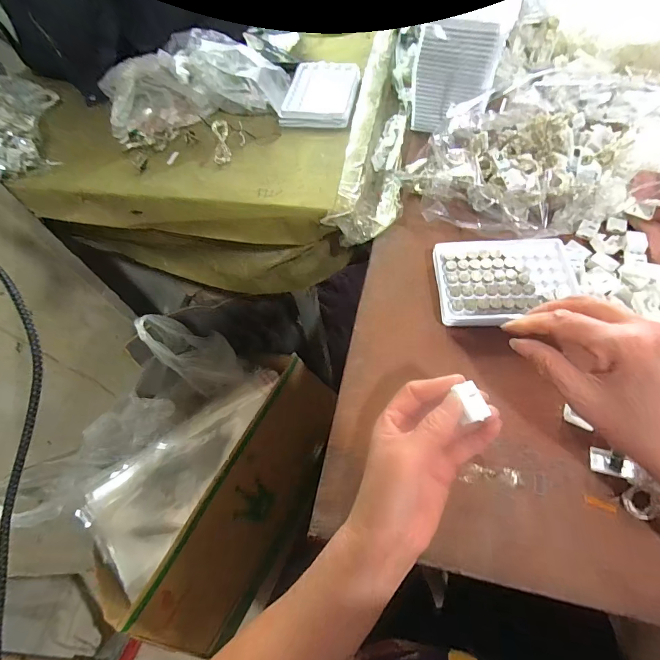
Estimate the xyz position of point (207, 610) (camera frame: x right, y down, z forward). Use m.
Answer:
(-0.168, 0.385, 0.516)

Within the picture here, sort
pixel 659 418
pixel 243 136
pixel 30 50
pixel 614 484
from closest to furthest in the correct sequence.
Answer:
pixel 659 418, pixel 614 484, pixel 243 136, pixel 30 50

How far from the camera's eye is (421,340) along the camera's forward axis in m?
0.365

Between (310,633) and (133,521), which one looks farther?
(133,521)

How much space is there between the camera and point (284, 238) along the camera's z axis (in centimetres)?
46.6

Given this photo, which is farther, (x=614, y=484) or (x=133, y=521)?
(x=133, y=521)

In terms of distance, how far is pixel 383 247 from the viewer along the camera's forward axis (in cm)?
44.2

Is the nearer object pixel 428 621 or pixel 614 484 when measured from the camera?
pixel 614 484

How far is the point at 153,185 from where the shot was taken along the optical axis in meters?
0.487

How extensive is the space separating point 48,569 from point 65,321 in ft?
1.370

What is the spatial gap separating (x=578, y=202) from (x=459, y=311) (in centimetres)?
19.7

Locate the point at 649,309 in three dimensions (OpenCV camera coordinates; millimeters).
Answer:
(300, -19, 352)

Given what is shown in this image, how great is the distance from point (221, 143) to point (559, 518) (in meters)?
0.538

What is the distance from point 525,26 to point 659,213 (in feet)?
1.338

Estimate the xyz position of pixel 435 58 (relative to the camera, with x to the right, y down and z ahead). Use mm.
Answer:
(133, -343, 474)

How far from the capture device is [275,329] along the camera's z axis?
844 millimetres

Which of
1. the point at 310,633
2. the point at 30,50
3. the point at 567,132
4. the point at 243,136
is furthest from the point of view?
the point at 30,50

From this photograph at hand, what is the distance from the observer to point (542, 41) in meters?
0.580

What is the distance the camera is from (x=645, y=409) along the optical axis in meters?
0.214

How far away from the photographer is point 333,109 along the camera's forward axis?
50.5 centimetres

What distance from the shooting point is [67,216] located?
0.539m

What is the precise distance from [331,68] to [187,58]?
0.203 meters

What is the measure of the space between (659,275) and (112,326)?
32.45 inches
